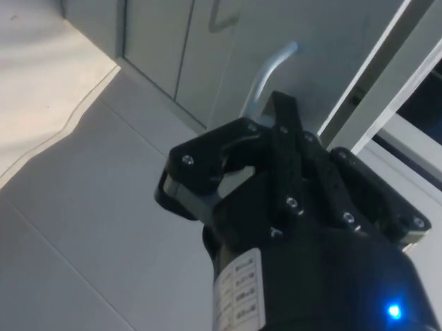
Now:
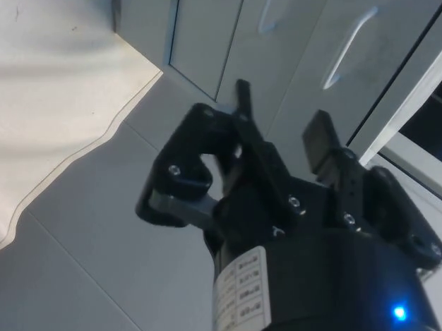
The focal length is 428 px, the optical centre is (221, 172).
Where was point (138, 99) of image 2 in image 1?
[102, 89]
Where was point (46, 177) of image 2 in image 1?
[1, 177]
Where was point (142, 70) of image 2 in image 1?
[103, 58]
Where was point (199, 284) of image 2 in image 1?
[182, 271]
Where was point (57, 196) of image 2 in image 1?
[35, 181]
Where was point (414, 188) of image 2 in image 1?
[404, 173]
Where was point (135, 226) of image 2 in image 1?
[117, 212]
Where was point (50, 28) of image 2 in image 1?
out of view
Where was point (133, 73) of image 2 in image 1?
[92, 61]
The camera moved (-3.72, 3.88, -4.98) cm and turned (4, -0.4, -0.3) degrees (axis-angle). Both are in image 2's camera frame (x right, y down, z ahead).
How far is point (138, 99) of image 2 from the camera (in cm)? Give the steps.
In image 1: (102, 89)
Lens distortion: small
Without the rotation = (102, 89) rotated by (-4, 0.4, 0.3) degrees = (107, 119)
Shift in x = 107 - 138 = -31 px
Pixels from centre = 107 - 221 = -114 px
Depth = (focal length * move right - pixels from centre * move ahead) / shift = (428 * (-3.72) - (-114) * (-4.98)) / (-31) = (-1592.16 - 567.72) / (-31) = -2159.88 / (-31) = 69.7 cm
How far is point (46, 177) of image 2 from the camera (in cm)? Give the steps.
In image 1: (1, 177)
Lens distortion: small
Without the rotation = (1, 177) rotated by (-4, 0.4, 0.3) degrees = (4, 206)
Shift in x = 4 - 46 = -42 px
Pixels from centre = 4 - 221 = -217 px
Depth = (focal length * move right - pixels from centre * move ahead) / shift = (428 * (-3.72) - (-217) * (-4.98)) / (-42) = (-1592.16 - 1080.66) / (-42) = -2672.82 / (-42) = 63.6 cm
